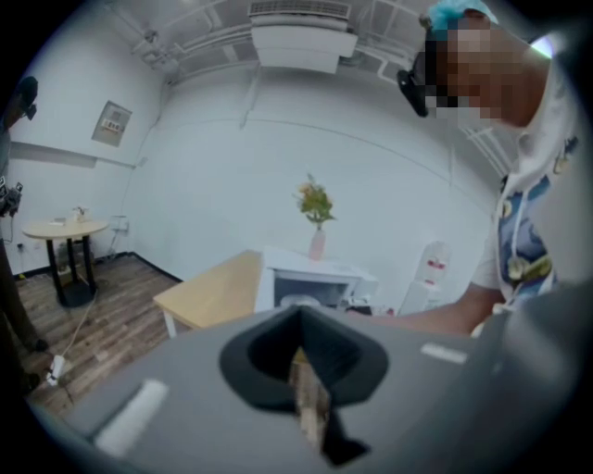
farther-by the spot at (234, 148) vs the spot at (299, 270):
0.86 m.
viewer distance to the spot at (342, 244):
1.28 m.
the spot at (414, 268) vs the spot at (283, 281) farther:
The spot at (414, 268).
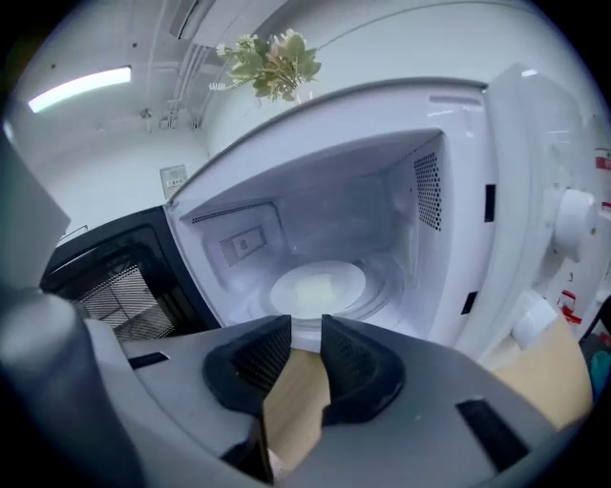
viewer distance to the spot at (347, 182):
0.30 m.
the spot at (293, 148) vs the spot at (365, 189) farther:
The spot at (365, 189).
